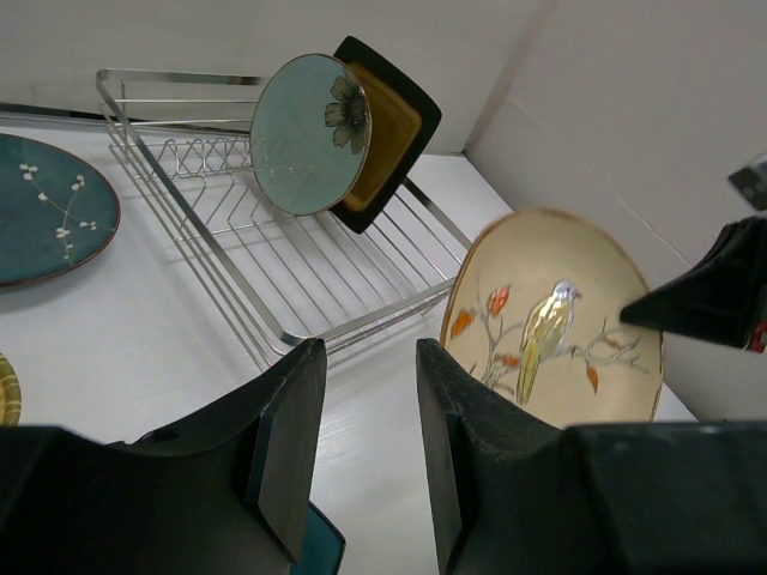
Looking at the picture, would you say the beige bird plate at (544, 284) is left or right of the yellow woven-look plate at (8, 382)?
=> right
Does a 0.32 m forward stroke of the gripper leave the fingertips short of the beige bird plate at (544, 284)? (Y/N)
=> N
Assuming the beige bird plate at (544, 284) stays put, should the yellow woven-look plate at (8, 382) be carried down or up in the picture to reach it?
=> up
